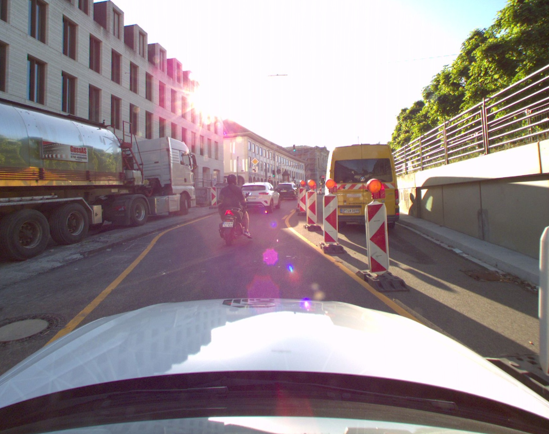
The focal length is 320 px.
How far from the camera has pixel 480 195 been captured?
23.9ft

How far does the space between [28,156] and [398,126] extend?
44.3m

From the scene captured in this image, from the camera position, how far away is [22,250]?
610 cm

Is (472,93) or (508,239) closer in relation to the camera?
(508,239)

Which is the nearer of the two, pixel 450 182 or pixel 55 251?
pixel 55 251

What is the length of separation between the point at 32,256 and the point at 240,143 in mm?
54356

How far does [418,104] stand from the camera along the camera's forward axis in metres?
36.5

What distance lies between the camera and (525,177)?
19.1 feet

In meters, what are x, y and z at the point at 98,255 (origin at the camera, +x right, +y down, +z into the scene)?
(-3.76, 0.81, 6.52)

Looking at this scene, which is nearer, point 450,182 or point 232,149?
point 450,182

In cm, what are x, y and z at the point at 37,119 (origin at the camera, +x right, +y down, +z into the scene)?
(-559, -223, 672)

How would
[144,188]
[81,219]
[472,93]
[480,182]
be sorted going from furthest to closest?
[472,93], [144,188], [81,219], [480,182]

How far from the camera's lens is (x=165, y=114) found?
30708 millimetres

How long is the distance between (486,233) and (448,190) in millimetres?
2002

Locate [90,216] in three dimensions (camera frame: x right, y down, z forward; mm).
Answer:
(-5047, -15, 8249)

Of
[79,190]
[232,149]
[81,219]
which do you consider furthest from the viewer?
[232,149]

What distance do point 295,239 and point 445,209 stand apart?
4302 millimetres

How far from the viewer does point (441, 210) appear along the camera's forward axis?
948 centimetres

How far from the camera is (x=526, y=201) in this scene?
231 inches

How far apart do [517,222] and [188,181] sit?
12.0 metres

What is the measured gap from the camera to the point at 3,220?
235 inches

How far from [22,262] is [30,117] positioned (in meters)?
3.18

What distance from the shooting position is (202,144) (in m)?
40.4
